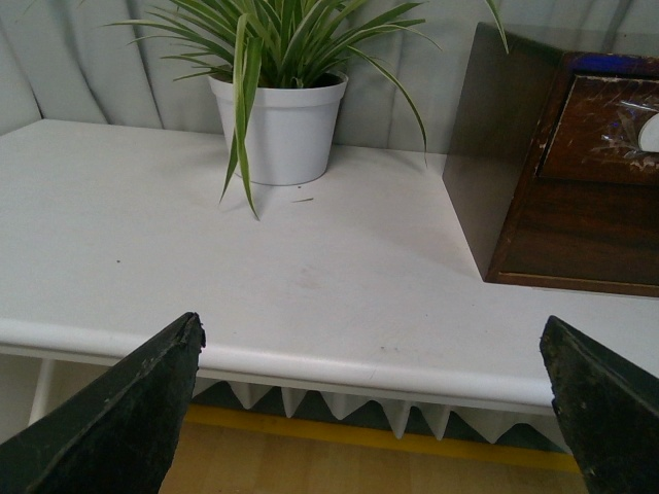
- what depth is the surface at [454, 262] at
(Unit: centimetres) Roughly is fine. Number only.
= 44
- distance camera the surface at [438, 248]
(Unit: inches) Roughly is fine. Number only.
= 18
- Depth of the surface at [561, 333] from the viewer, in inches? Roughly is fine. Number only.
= 4
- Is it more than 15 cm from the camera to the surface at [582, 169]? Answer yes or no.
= Yes
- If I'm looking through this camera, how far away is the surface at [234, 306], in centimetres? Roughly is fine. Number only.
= 36
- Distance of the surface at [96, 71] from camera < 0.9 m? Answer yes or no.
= Yes
